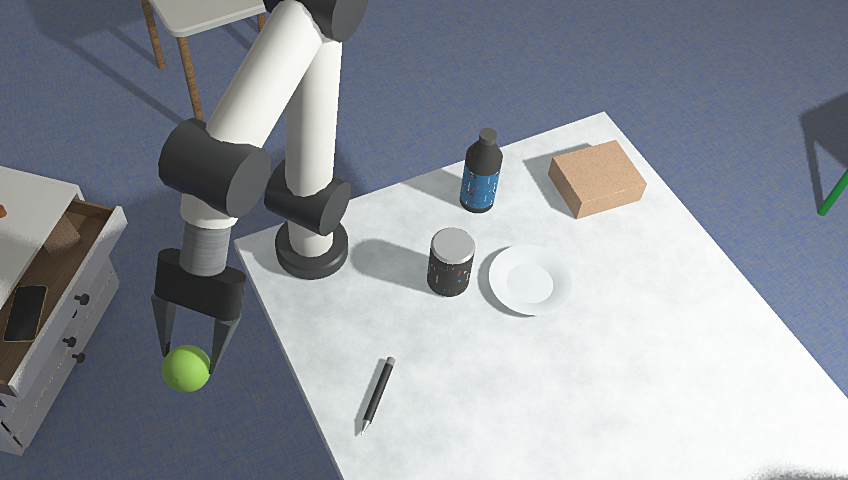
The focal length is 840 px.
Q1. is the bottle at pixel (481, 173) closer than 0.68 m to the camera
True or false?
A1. False.

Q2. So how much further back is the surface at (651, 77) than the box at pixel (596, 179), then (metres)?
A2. 1.47 m.

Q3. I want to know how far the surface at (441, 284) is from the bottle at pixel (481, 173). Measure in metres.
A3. 0.21 m.

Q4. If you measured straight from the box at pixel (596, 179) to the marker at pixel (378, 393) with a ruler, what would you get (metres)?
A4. 0.58 m.

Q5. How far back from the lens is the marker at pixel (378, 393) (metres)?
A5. 1.32 m.

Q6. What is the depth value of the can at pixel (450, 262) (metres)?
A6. 1.36 m.

